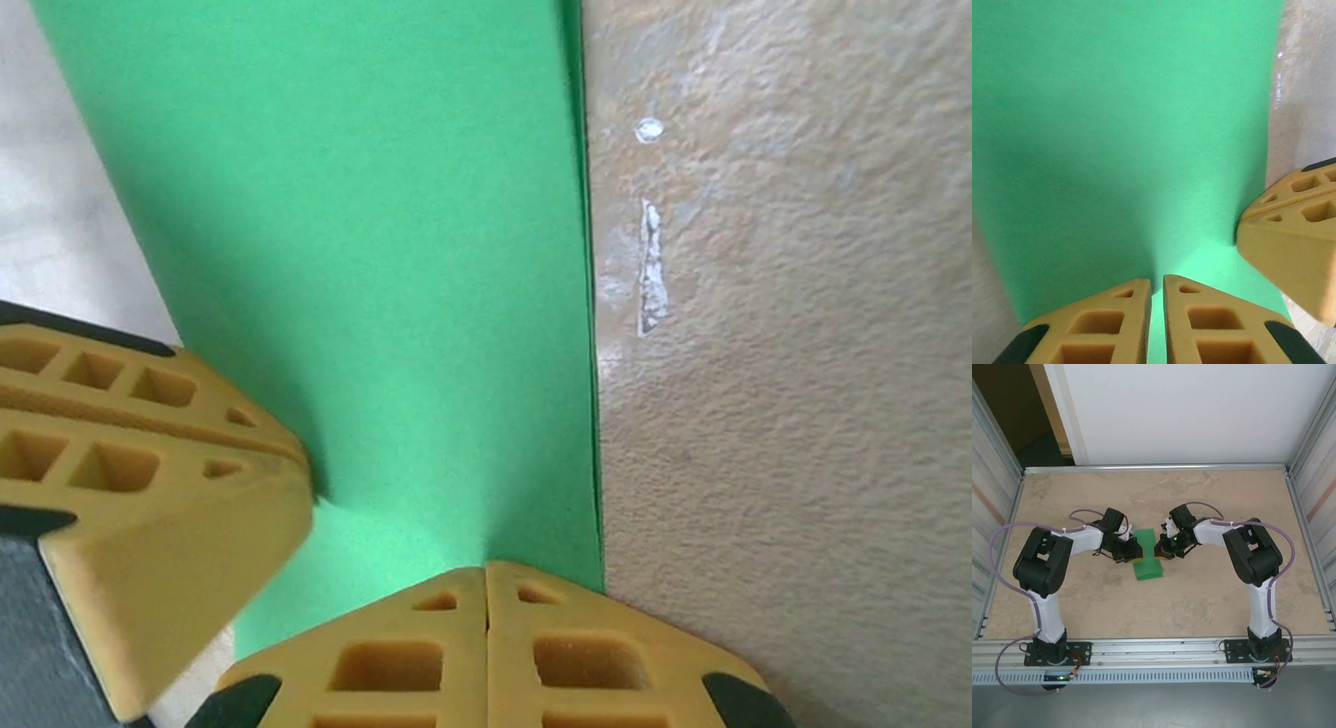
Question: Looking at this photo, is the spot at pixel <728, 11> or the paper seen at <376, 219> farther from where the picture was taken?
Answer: The paper seen at <376, 219> is farther.

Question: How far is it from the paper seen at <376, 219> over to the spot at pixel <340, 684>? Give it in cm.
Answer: Around 5.2cm, point to point.

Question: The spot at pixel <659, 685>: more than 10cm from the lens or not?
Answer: No

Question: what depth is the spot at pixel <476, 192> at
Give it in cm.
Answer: Around 7.0cm.

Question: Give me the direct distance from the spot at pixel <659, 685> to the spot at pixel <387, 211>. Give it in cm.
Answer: Roughly 5.9cm in a straight line.

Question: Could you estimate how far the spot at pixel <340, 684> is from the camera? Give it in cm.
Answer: I'd estimate 6.8cm.

